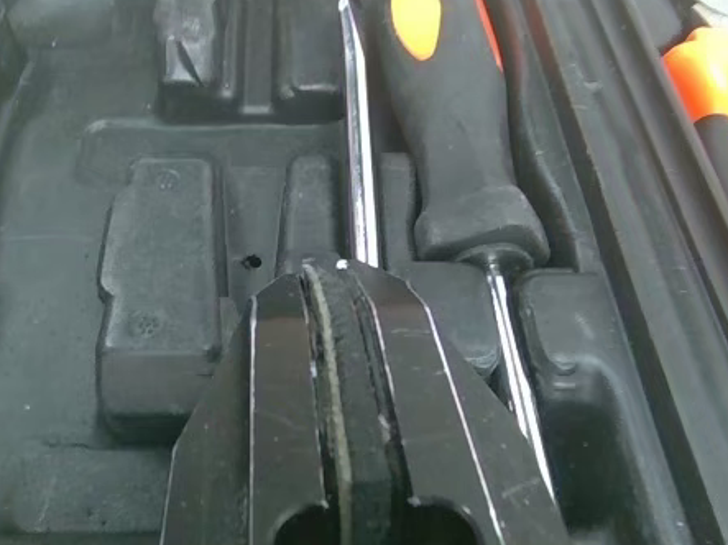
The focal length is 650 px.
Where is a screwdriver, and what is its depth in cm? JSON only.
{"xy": [444, 79], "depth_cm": 13.1}
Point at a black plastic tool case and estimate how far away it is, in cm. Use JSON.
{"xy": [82, 151], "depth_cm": 14.7}
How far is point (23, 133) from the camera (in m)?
0.150
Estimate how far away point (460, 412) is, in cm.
6.2
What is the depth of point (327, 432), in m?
0.061
